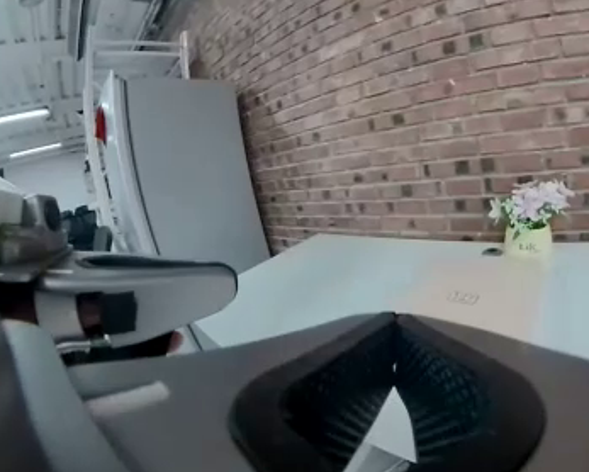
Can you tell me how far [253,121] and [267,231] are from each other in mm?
567

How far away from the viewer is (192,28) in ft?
4.812

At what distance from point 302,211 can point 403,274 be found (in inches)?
24.57

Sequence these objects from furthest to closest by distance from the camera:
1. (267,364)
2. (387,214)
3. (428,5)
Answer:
(387,214), (428,5), (267,364)

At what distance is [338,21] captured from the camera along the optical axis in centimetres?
69.9

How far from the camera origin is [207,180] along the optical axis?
1120 millimetres

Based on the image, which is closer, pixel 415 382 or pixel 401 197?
pixel 415 382

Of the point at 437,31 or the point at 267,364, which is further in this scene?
the point at 437,31

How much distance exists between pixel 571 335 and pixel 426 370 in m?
0.402

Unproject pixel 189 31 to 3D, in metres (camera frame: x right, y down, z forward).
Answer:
(-0.845, -1.318, 1.509)

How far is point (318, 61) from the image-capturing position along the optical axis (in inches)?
32.35

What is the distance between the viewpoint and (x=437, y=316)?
1.159ft

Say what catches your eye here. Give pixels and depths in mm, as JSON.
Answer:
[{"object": "folder", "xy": [469, 292], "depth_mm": 365}]

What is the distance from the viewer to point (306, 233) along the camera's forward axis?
1.196m

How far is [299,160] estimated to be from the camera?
3.493 feet

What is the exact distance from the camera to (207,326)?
25.95 inches

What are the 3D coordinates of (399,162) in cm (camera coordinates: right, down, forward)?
(31.9, -23.0, 72.9)

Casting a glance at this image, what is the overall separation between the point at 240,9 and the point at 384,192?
1190 mm
